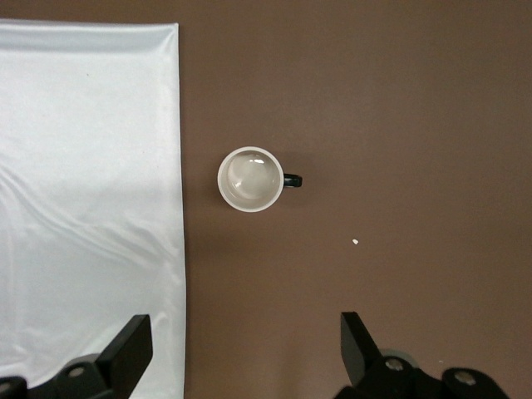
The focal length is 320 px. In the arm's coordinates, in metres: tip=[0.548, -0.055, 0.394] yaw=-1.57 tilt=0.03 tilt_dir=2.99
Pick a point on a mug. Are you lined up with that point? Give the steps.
Mug: pixel (252, 179)
Going straight down, the gripper lands at: (259, 210)
Error right in the picture ≈ -0.013 m
Error up in the picture ≈ 0.039 m
Picture right, in the arm's axes = (cos(yaw), sin(yaw)) = (cos(-1.57), sin(-1.57)) = (0.001, -1.000)
Picture up, in the arm's axes = (-sin(yaw), cos(yaw)) = (1.000, 0.001)
Move = error right · picture right + error up · picture up = -0.013 · (0.001, -1.000) + 0.039 · (1.000, 0.001) = (0.039, 0.013) m
Goal = tip + move = (0.548, -0.055) + (0.039, 0.013) = (0.587, -0.042) m
Length of the move = √(0.039² + 0.013²) = 0.041 m
Lined up (within 0.02 m)? 0.041 ≥ 0.02, so no
